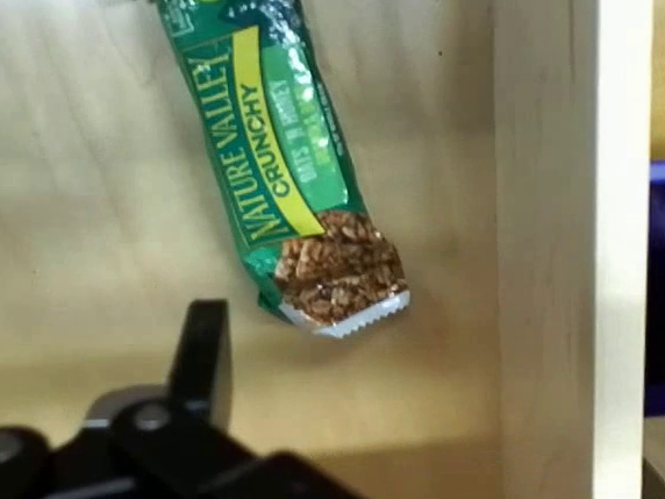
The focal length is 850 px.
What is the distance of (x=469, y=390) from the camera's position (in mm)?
309

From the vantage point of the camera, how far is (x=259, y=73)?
250mm

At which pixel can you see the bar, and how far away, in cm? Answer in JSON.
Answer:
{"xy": [276, 133], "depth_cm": 25.5}

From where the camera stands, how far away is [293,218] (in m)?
0.263

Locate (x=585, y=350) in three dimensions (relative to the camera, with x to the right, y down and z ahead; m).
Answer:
(0.063, 0.025, 0.216)

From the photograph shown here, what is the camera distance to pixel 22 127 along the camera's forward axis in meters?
0.273

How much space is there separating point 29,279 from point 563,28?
0.620 feet

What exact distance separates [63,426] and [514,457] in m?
0.159

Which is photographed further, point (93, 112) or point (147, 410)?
point (93, 112)

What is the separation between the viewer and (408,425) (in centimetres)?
31.1

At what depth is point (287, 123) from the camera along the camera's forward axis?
25.5 centimetres

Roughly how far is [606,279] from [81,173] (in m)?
0.169

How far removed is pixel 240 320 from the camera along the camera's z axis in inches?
11.66

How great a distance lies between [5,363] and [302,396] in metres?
0.105

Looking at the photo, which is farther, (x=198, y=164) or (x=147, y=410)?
(x=198, y=164)

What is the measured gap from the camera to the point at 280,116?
0.254m

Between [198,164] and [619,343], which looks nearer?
[619,343]

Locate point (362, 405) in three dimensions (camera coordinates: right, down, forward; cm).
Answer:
(1.0, 5.6, 30.8)
